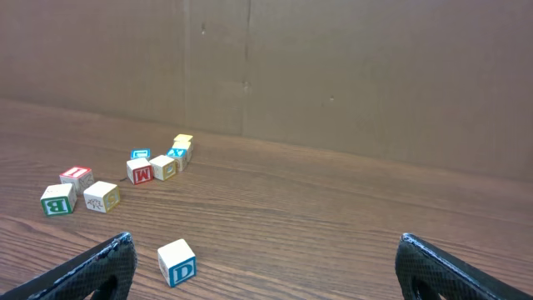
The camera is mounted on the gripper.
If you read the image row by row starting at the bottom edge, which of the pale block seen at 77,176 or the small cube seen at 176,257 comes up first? the small cube
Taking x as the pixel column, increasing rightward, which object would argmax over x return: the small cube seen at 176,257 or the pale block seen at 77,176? the small cube
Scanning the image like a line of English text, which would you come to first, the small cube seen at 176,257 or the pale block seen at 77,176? the pale block
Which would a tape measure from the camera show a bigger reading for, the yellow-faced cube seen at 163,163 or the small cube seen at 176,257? the yellow-faced cube
